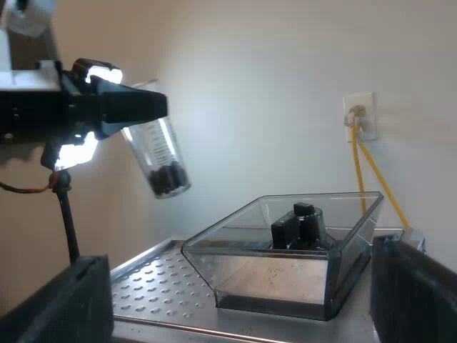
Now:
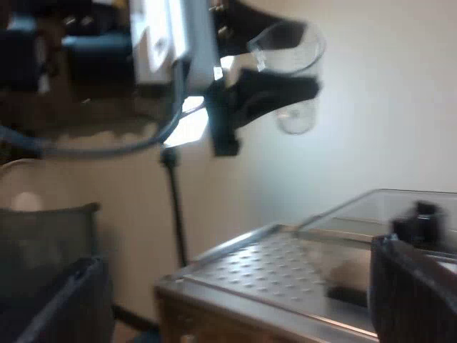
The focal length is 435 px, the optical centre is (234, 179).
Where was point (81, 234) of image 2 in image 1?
out of view
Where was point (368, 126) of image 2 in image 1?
[257, 134]
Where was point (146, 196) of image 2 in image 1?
[37, 224]
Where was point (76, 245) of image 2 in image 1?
out of view
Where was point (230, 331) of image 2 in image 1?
out of view
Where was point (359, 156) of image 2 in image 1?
[252, 164]
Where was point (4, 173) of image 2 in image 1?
out of view
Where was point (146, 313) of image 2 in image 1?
out of view
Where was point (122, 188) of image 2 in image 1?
[8, 218]
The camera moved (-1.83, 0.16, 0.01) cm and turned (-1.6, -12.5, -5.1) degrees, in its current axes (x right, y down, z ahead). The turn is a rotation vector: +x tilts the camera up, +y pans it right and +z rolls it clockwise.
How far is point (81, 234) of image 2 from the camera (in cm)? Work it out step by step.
In image 1: out of view, so can't triangulate
Depth by eye ≈ 155.4 cm
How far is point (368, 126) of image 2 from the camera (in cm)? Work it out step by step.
In image 1: (257, 134)
Lens distortion: small
Corrected for the turn = (257, 134) rotated by (1.6, 12.5, 5.1) degrees = (360, 126)
Parallax in x = 360 - 368 = -8 px, too small to triangulate
Depth by eye ≈ 116.6 cm
